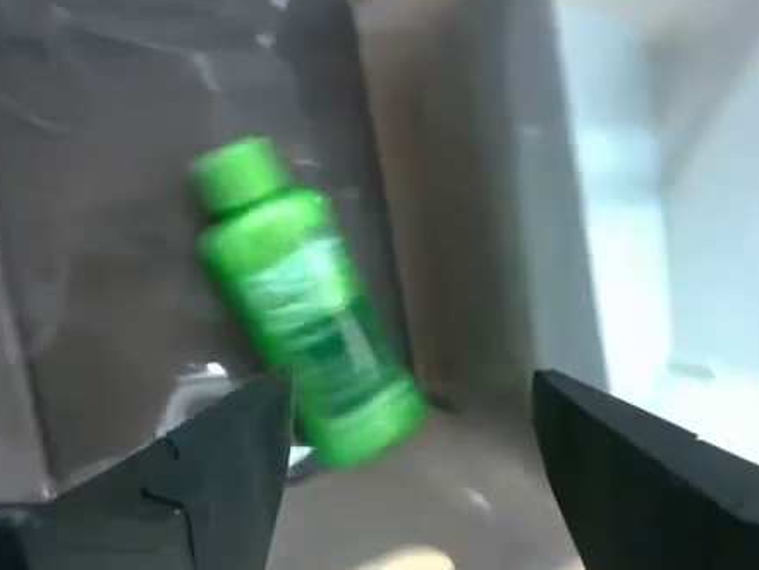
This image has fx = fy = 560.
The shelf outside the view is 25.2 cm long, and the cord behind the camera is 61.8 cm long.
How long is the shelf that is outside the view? 25.2 cm
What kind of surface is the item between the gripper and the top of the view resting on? A shiny, dark grey surface
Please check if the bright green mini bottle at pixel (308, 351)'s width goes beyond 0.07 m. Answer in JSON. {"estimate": false}
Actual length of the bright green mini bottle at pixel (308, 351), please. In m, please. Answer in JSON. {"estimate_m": 0.099}
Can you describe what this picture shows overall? A bottle lies on its side in a greyish container, seen from above in a slightly blurry view. Two dark gripper fingers reach in from the bottom corners. The area on the right is much brighter, with a pale bluish-white look.
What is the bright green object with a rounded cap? It is a plastic bottle.
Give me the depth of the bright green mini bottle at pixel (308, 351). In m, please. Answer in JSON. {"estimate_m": 0.156}
